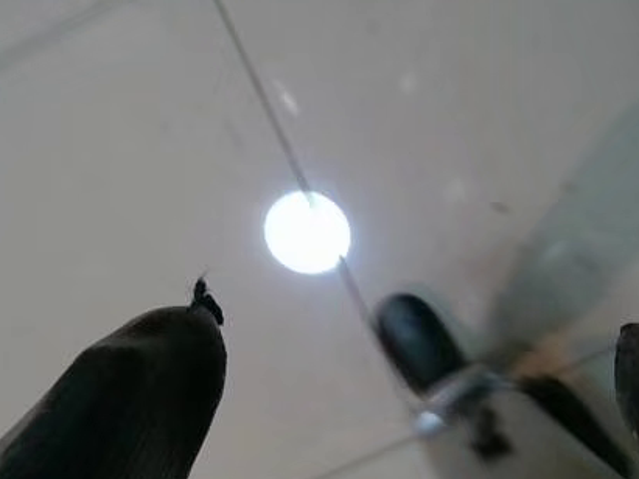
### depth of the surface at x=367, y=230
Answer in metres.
0.66 m

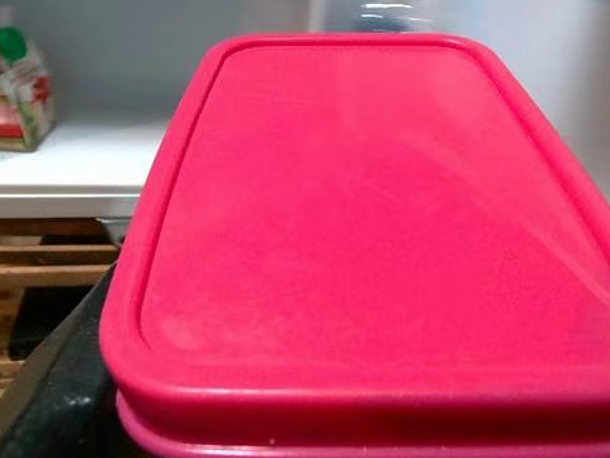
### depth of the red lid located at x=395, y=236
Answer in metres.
0.06 m

